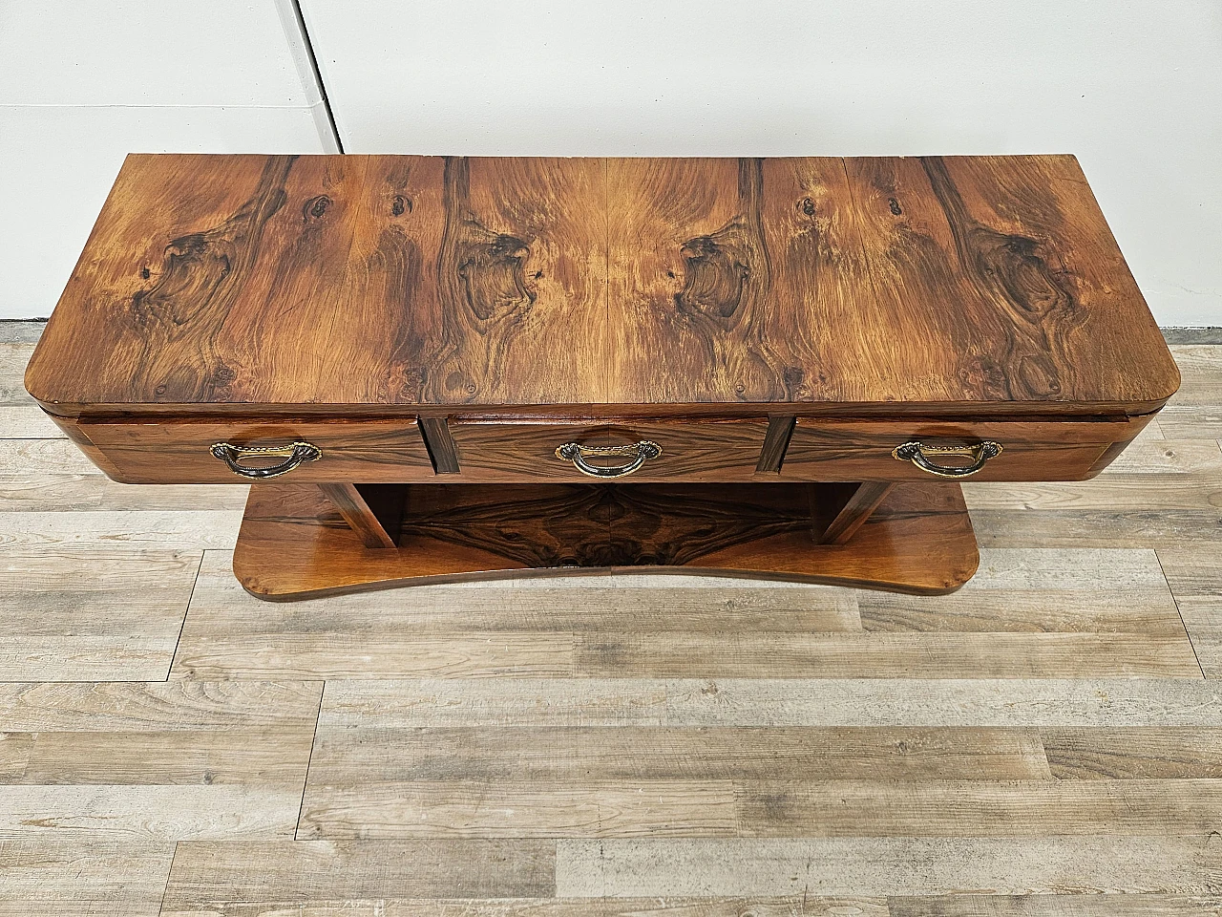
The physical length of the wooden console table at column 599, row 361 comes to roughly 130 centimeters.
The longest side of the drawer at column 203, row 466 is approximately 41 centimeters.
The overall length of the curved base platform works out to 107 centimeters.
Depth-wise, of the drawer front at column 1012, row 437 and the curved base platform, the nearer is the drawer front.
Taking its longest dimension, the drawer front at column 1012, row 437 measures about 40 centimeters.
